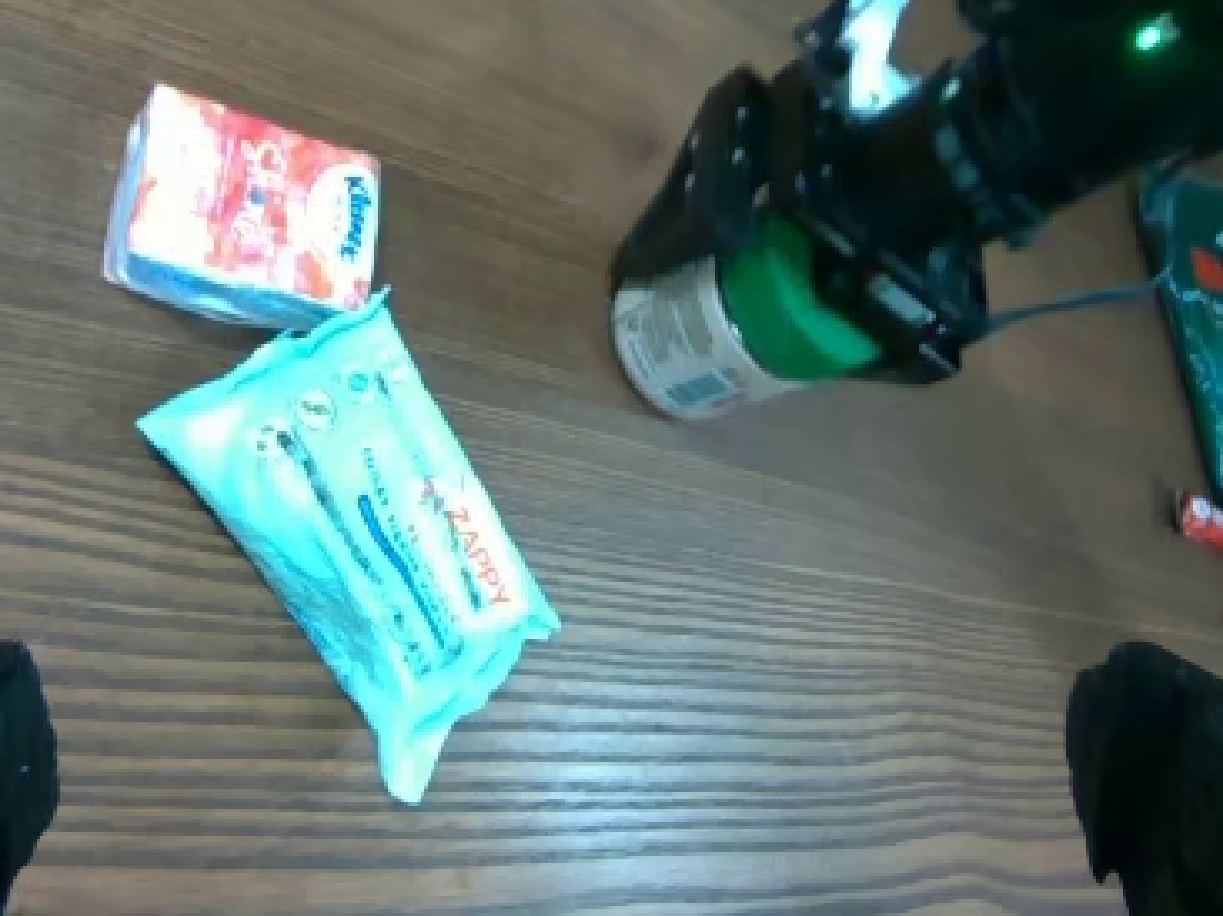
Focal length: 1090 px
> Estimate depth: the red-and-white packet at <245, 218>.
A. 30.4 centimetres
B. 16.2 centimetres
A
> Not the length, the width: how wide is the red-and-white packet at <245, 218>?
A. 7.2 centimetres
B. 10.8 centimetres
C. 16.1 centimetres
A
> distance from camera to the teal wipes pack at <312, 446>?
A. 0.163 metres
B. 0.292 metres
B
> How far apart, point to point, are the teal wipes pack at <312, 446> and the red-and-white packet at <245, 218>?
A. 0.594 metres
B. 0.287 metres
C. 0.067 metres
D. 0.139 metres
C
